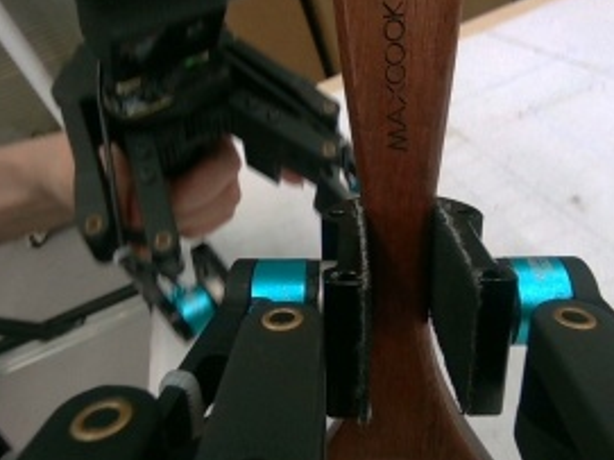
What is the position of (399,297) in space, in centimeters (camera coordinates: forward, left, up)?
(9.6, -1.8, -1.3)

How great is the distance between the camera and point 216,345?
3.04 inches

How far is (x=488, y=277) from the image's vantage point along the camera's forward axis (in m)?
0.07

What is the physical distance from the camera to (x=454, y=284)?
8.4 cm

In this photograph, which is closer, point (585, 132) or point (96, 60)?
point (96, 60)

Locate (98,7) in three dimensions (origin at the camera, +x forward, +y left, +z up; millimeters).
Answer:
(165, 68, 73)

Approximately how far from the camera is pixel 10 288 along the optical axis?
6.385 feet

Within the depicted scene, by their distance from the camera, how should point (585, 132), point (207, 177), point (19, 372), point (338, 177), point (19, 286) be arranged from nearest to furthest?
point (338, 177)
point (207, 177)
point (585, 132)
point (19, 372)
point (19, 286)

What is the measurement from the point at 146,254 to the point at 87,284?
1743 millimetres

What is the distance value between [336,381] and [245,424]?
1.22 inches

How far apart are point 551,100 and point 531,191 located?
0.386 feet

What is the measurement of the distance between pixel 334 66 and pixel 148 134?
185.0 centimetres

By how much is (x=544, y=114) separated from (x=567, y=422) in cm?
34.5

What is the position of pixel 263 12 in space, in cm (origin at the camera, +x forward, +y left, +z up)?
(181.2, 15.6, 80.1)

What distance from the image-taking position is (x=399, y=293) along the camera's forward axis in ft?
0.31

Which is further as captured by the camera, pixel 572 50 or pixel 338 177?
pixel 572 50

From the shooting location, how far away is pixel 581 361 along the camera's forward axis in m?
0.06

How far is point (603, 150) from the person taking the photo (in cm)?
29.5

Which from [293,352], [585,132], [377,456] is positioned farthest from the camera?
[585,132]

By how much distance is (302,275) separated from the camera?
0.09 metres

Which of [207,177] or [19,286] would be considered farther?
[19,286]

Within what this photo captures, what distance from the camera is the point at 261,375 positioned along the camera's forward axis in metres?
0.06

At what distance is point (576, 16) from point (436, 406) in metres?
0.51
